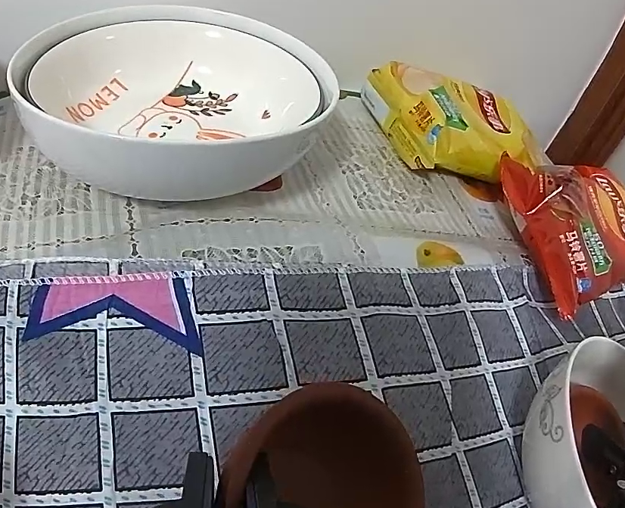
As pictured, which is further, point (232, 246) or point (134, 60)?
point (134, 60)

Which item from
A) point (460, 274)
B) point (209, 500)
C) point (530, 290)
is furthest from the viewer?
point (530, 290)

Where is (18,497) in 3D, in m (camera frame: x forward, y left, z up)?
(0.135, 0.112, -0.091)

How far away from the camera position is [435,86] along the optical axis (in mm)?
360

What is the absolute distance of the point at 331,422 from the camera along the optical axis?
0.414ft

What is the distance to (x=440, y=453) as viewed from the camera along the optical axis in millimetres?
208

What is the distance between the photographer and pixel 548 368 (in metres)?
0.269

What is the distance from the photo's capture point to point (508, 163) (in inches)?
13.24

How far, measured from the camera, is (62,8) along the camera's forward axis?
0.283 meters

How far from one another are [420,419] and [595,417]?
0.117 m

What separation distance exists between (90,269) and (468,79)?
442 mm

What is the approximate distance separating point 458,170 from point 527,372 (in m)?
0.174

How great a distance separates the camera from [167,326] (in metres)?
0.202

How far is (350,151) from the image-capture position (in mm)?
355

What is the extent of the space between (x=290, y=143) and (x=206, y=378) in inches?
4.75

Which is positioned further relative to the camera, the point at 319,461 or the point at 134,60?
the point at 134,60

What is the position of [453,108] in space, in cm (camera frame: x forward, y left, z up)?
(35.2, -11.6, 11.9)
